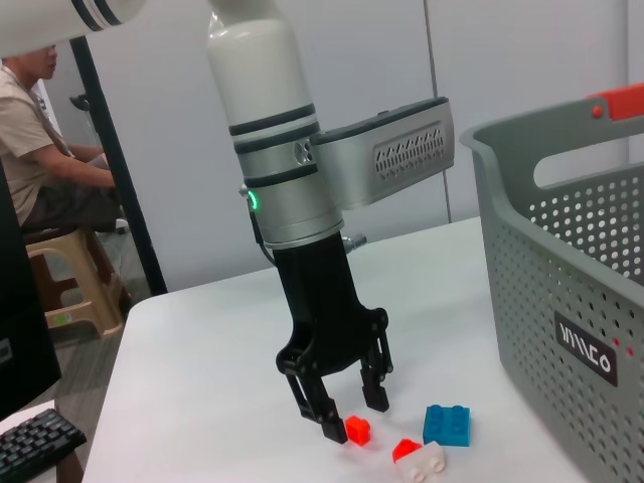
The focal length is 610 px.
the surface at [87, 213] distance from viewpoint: 235.5 centimetres
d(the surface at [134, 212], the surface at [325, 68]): 59.0 centimetres
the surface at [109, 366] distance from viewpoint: 212.6 centimetres
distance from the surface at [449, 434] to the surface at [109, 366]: 191.7 centimetres
